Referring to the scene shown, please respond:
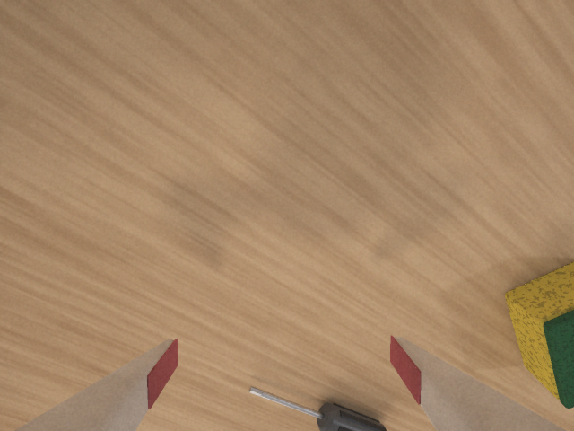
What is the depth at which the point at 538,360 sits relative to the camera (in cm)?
22.1

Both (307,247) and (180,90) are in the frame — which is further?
(307,247)

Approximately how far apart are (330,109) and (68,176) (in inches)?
6.07

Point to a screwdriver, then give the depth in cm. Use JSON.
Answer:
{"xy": [328, 415], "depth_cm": 23.4}

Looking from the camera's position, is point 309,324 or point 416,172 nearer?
point 416,172

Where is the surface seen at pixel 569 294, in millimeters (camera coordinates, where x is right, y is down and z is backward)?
(193, 54, -197)

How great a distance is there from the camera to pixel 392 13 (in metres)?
0.15

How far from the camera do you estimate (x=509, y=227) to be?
20.1 cm

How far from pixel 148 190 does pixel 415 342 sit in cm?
22.9

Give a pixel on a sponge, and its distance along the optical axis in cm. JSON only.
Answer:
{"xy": [547, 329], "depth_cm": 18.8}

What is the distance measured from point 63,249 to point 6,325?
3.00 inches

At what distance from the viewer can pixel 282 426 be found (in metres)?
0.26

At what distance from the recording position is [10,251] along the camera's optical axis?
0.585ft

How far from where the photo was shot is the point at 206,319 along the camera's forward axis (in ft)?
0.68

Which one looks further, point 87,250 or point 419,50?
point 87,250

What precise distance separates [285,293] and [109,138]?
14.5cm

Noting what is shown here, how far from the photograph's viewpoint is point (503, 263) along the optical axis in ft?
0.69

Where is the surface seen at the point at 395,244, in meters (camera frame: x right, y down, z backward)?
(0.074, 0.020, -0.199)

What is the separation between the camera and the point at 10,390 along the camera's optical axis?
21.7cm
